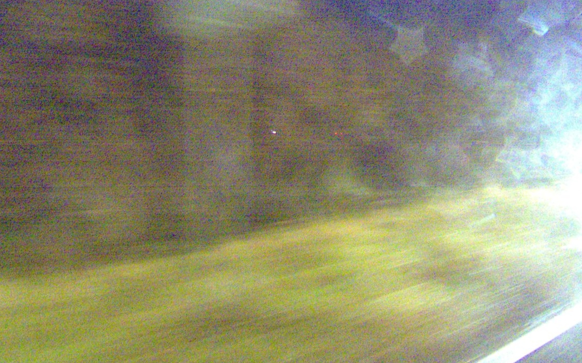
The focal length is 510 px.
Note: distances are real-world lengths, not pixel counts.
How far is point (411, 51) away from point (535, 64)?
3.15m

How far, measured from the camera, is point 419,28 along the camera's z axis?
14074 millimetres

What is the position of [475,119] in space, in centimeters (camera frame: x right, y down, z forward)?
(473, -155, 1325)

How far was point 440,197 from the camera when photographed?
889 cm

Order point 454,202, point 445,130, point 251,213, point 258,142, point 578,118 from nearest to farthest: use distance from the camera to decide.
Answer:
1. point 454,202
2. point 258,142
3. point 251,213
4. point 445,130
5. point 578,118

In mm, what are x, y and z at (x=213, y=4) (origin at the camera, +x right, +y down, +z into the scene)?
(-525, -1155, 3377)

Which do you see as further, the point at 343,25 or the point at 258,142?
the point at 343,25

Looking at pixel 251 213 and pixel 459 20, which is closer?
pixel 251 213

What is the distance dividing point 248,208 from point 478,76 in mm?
7504

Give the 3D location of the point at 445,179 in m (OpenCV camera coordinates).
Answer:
(3.98, -0.07, 13.43)

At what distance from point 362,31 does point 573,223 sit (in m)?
6.44

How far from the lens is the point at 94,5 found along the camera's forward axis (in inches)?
288

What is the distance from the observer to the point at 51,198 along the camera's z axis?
5.58 metres

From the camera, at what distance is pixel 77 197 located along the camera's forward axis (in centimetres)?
564

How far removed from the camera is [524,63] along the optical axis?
43.0 ft

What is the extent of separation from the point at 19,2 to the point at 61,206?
2.88 meters

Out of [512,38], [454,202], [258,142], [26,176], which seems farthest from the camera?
[512,38]

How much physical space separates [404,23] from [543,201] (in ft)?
21.1

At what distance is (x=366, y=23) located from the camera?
11.5m

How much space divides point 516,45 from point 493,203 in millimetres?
6993

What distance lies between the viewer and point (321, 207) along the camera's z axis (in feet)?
34.4

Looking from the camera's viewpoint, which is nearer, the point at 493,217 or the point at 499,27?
the point at 493,217

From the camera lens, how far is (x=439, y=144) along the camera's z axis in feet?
42.6
